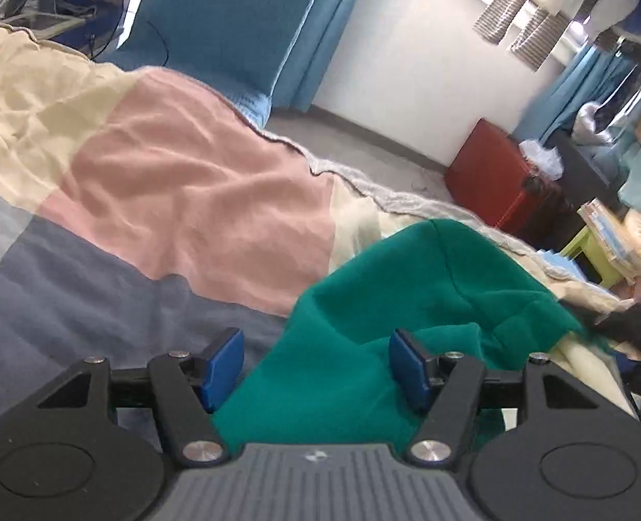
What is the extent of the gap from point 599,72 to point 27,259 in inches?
86.91

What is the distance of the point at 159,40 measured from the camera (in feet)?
2.310

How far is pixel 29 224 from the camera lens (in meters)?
0.159

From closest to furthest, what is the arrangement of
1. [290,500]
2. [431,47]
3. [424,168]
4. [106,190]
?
1. [290,500]
2. [106,190]
3. [431,47]
4. [424,168]

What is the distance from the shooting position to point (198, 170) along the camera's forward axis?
0.730 feet

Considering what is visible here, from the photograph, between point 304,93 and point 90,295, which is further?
point 304,93

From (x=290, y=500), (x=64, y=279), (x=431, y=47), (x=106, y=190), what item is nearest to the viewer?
(x=290, y=500)

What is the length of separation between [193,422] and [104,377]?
33mm

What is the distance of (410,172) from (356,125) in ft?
1.252

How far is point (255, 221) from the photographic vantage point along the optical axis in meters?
0.219

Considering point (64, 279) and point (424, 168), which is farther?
point (424, 168)

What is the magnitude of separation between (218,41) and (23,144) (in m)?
0.667

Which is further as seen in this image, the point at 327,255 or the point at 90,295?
the point at 327,255

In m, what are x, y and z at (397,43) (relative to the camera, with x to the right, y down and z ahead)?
(0.382, -1.063, 1.677)

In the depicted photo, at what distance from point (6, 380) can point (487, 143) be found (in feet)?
7.033

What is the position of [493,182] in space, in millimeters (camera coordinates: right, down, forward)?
(862, -382, 1778)

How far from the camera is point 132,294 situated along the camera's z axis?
0.164 meters

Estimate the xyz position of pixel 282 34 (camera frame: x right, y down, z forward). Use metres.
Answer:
(-0.080, -0.478, 0.727)

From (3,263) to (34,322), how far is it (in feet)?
0.126

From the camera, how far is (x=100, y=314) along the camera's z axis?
151 millimetres

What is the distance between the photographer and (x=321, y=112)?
1926 millimetres

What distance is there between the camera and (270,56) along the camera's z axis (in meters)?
0.752

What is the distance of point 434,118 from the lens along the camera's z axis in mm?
1965
